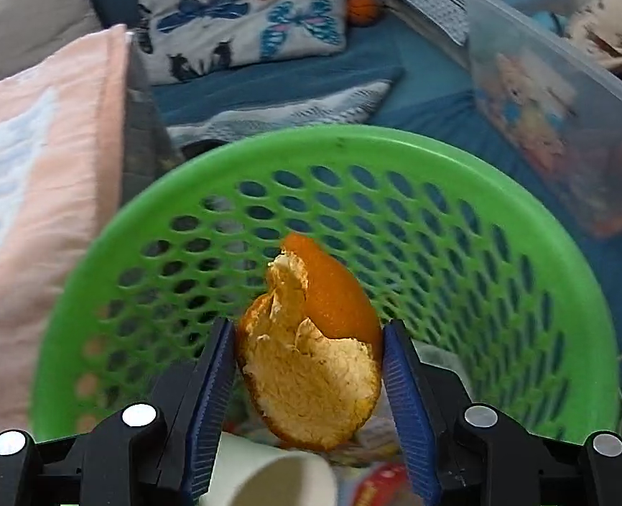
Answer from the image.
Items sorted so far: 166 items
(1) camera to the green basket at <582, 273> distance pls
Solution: 17.4 cm.
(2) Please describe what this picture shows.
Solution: A gripper with blue-lined jaws holds a piece of orange peel over a perforated container holding discarded items, with cushions and fabrics in the background.
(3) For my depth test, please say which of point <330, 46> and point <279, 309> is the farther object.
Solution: Point <330, 46>.
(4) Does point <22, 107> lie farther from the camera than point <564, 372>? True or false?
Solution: True.
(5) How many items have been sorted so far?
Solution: 166 items
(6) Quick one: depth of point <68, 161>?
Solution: 30.8 cm.
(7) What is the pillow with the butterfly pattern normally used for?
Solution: It is normally used to support the head or body when resting.
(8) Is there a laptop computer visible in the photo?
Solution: No, there is not.
